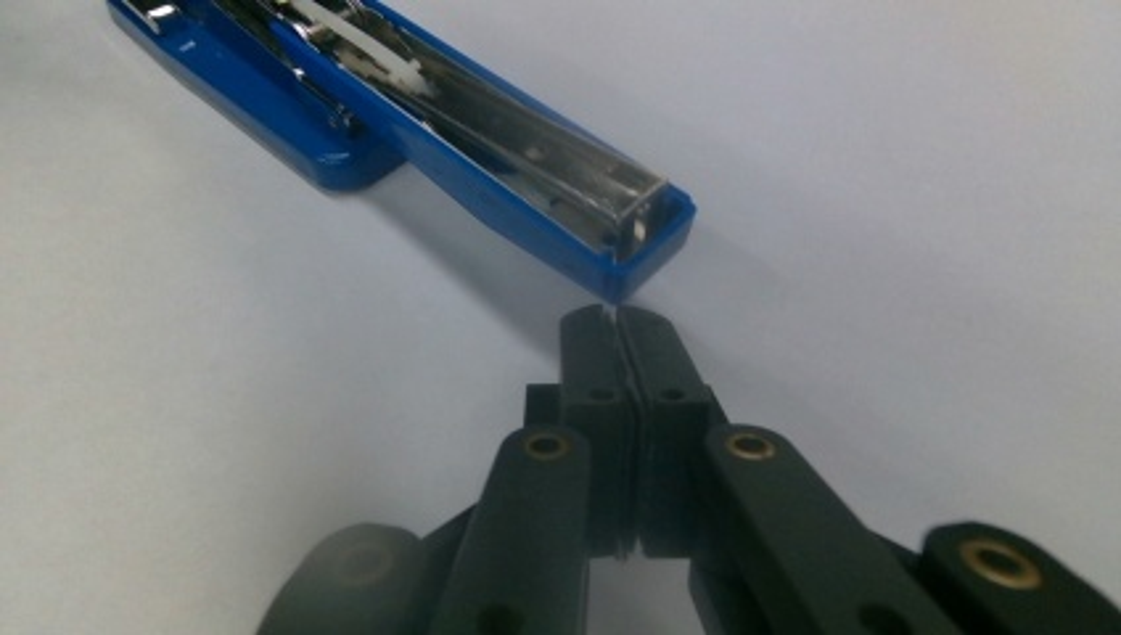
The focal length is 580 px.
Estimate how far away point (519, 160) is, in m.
0.12
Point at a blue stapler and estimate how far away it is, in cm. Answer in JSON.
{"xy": [331, 78], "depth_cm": 13.6}
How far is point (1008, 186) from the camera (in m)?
0.16
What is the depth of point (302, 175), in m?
0.16
